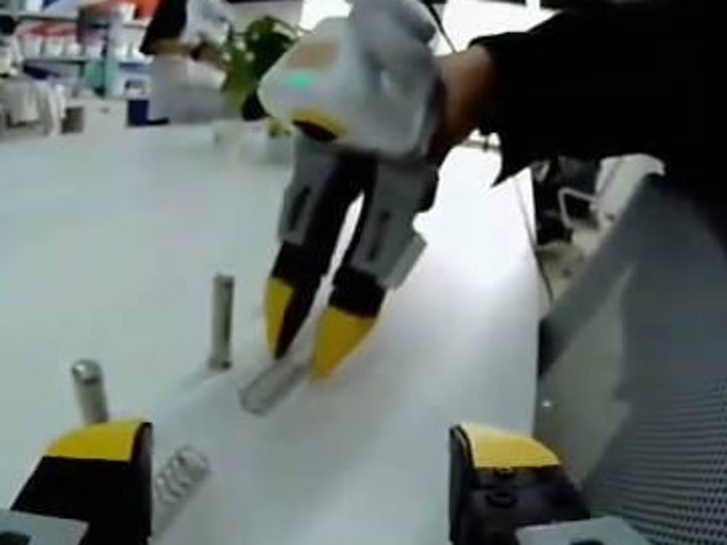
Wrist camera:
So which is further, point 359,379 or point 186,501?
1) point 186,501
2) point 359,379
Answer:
2) point 359,379
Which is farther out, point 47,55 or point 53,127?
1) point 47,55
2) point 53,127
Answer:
1) point 47,55
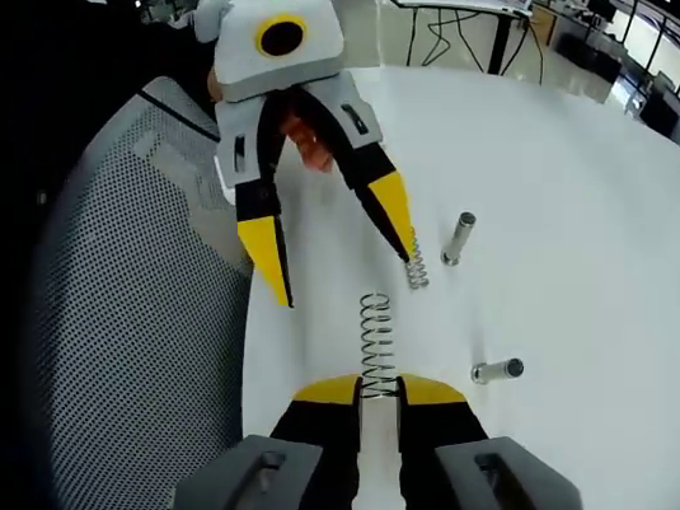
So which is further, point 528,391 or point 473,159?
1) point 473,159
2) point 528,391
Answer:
1) point 473,159
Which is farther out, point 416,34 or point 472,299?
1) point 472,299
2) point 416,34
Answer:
2) point 416,34
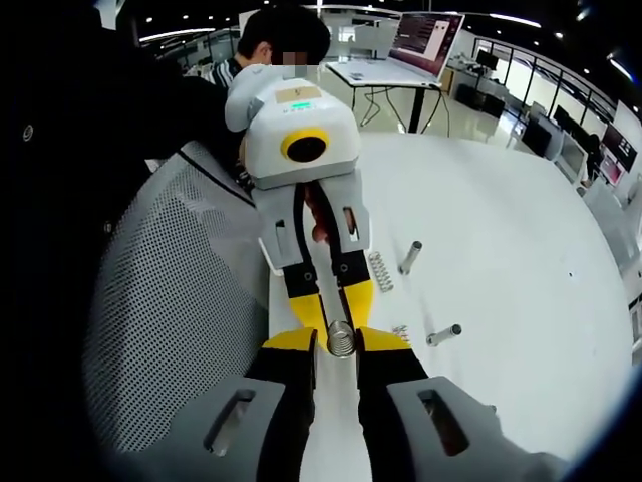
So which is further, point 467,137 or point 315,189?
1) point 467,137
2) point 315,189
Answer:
1) point 467,137
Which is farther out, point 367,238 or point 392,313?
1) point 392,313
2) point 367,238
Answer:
1) point 392,313
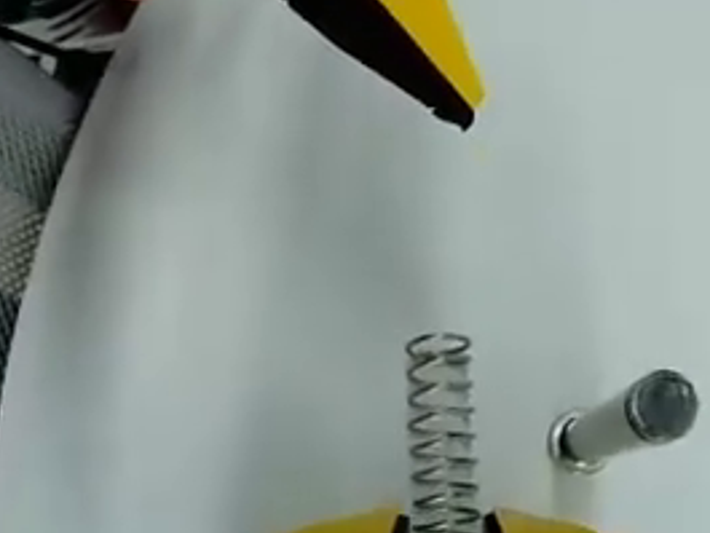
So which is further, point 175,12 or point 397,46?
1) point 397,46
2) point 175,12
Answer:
2) point 175,12
